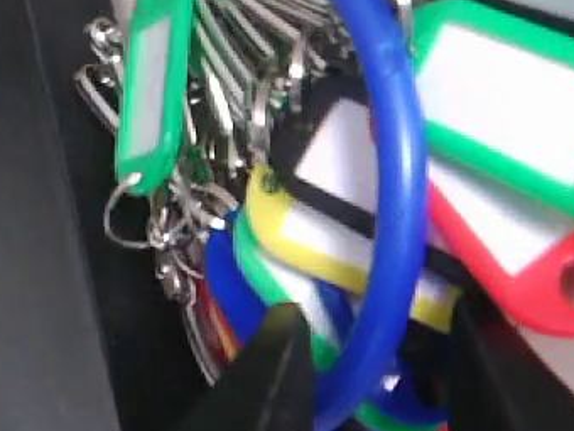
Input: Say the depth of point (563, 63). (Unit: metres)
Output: Close to 0.104 metres.
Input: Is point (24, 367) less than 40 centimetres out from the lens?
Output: Yes
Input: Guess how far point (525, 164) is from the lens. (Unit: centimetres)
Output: Maybe 10.4 centimetres.
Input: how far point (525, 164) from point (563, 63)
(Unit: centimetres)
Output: They're about 1.4 centimetres apart.
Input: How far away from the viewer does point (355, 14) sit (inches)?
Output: That's 4.4 inches.
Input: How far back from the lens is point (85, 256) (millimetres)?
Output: About 195 millimetres.
